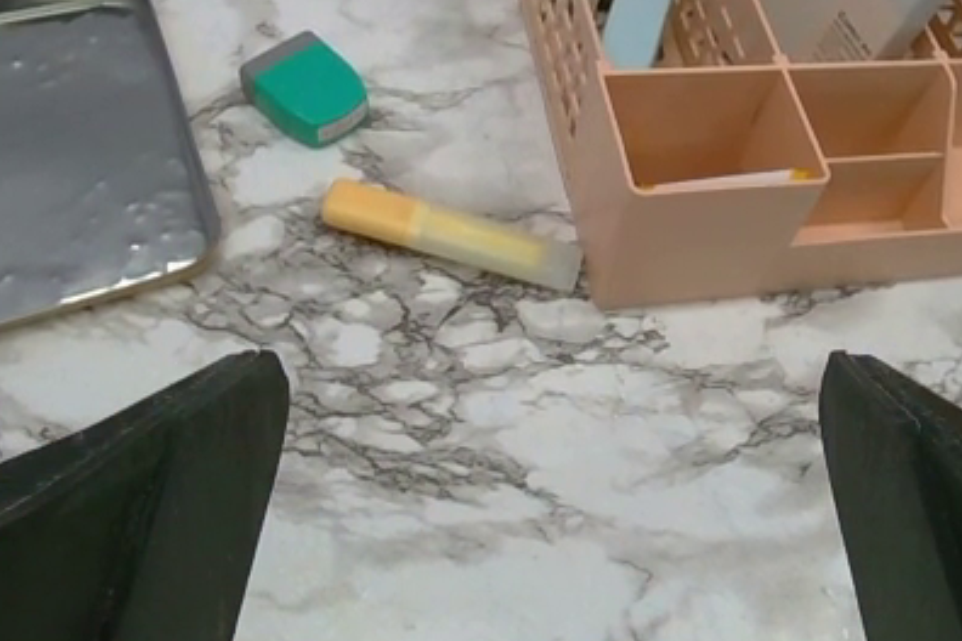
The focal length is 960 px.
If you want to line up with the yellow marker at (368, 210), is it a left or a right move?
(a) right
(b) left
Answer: (b)
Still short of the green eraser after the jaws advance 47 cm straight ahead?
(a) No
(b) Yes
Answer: (a)
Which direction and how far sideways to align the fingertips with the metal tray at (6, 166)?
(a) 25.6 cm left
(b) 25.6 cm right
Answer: (a)
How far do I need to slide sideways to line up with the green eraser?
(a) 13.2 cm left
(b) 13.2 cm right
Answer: (a)
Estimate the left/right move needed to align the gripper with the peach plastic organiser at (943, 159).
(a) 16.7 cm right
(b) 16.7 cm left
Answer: (a)
